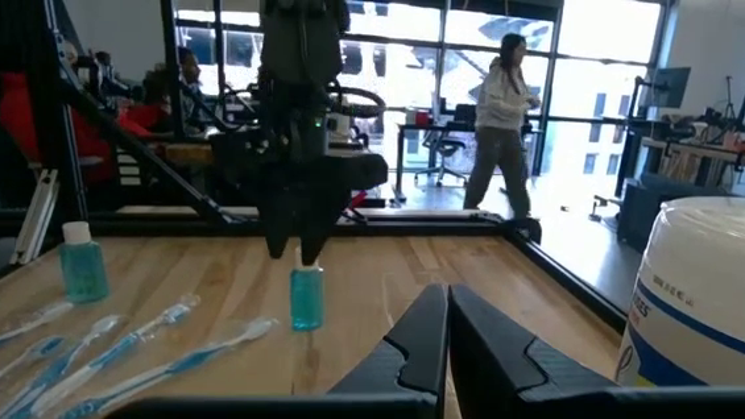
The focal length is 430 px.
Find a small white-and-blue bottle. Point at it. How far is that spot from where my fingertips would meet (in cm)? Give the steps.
Where the fingertips would meet: pixel (455, 306), depth ~ 10.9 cm
Small white-and-blue bottle: pixel (82, 262), depth ~ 46.8 cm
Forward = object depth - fingertip depth = 46.8 - 10.9 = 35.9 cm
Right of the fingertips ~ -37.6 cm
Down from the fingertips ~ 1.4 cm
Distance = sqrt(forward**2 + right**2 + down**2) = sqrt(35.9**2 + (-37.6)**2 + 1.4**2) = 52.0 cm
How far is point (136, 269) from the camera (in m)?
0.575
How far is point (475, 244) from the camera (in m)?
0.756
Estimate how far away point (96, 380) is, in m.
0.358
